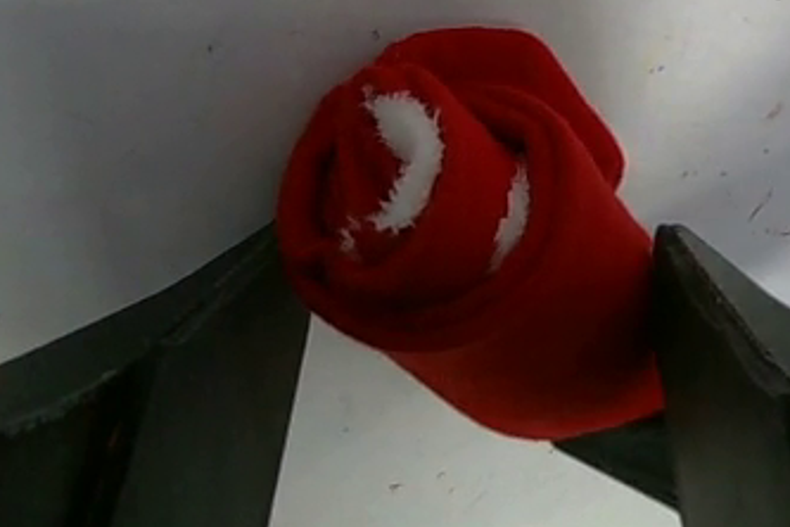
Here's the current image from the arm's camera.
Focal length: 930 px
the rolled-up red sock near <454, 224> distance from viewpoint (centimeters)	11.7
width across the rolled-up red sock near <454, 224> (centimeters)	4.7
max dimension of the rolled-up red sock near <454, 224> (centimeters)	6.6
